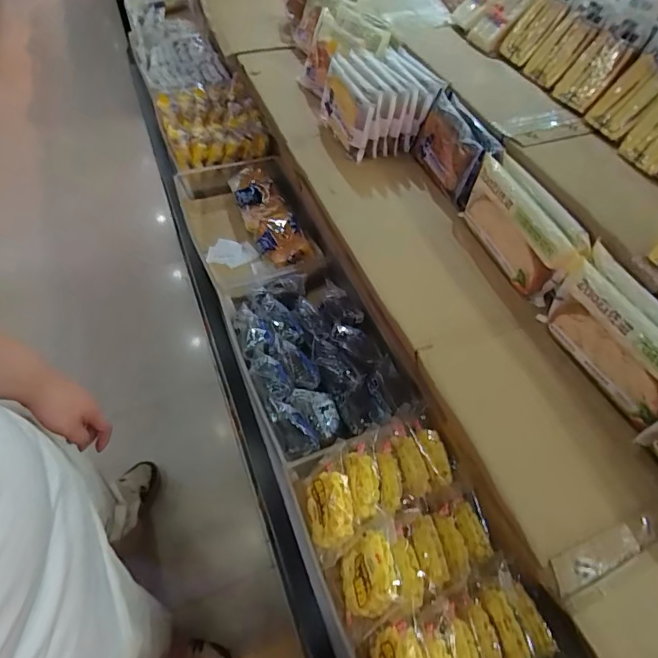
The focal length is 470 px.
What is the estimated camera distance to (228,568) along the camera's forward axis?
4.073 feet

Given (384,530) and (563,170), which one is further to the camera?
(563,170)

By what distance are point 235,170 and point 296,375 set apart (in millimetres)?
498

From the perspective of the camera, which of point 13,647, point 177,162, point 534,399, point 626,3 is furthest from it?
point 177,162

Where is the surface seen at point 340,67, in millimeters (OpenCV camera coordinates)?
(18, -403, 723)

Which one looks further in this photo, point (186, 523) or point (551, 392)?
point (186, 523)

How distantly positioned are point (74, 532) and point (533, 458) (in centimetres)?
44.6

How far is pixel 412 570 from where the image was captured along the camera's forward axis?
492mm

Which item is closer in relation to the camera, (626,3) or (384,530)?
(384,530)

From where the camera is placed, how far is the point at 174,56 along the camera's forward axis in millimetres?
1235

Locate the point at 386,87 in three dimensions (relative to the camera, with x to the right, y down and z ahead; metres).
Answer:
(0.085, -0.353, 0.684)

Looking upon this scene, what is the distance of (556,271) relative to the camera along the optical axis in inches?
21.07

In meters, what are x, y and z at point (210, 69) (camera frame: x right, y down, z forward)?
(-0.289, -0.636, 1.151)

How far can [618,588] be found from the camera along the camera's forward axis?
398mm

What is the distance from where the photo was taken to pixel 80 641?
0.390m

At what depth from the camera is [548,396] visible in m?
0.506

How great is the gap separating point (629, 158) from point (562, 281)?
0.207 meters

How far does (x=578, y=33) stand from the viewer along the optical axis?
65.2 cm

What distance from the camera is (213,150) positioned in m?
0.926

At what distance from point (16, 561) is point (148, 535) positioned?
42.18 inches

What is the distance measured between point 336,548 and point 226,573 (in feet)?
2.872

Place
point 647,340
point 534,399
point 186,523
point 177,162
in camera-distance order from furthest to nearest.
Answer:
point 186,523
point 177,162
point 534,399
point 647,340

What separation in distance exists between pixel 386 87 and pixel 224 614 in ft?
4.030
